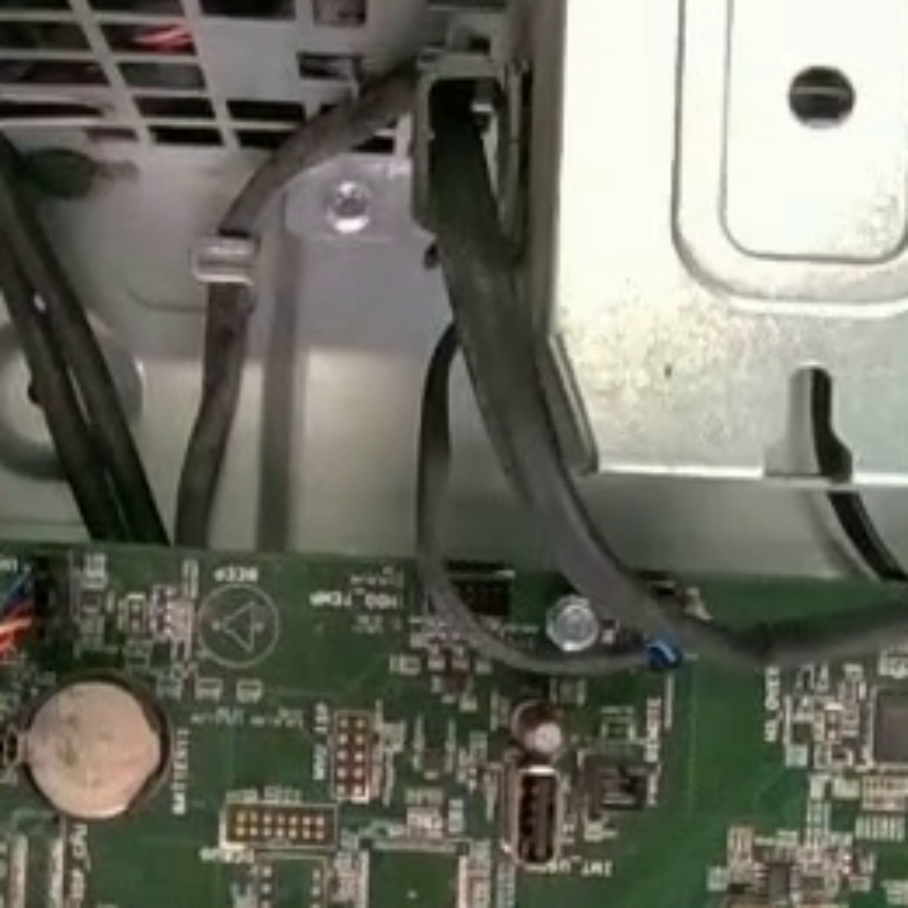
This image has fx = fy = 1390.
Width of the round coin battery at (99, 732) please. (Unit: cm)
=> Around 2.1 centimetres across.
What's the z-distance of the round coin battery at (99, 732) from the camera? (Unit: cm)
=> Maybe 20.3 centimetres.
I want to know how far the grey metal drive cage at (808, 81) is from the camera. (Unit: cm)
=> Depth: 12.9 centimetres.
